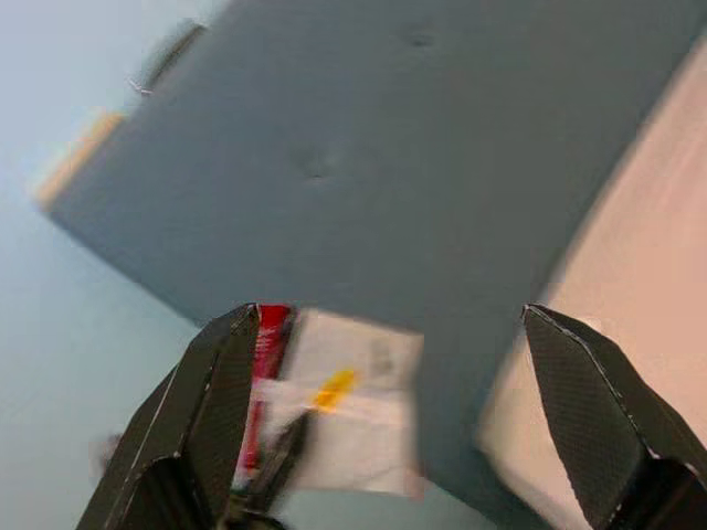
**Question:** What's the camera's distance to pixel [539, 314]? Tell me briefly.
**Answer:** 0.108 m or so.

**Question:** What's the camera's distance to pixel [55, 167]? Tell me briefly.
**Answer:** 0.582 m or so.

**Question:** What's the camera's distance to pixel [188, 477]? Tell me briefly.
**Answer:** 0.070 m or so.

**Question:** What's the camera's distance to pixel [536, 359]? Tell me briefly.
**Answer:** 0.109 m or so.

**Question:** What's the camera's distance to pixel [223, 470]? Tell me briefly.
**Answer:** 0.082 m or so.

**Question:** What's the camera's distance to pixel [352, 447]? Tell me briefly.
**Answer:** 0.297 m or so.

